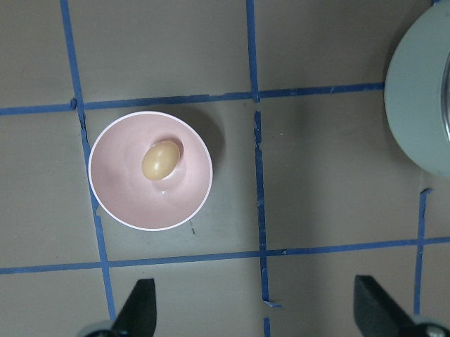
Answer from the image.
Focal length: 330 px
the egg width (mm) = 58
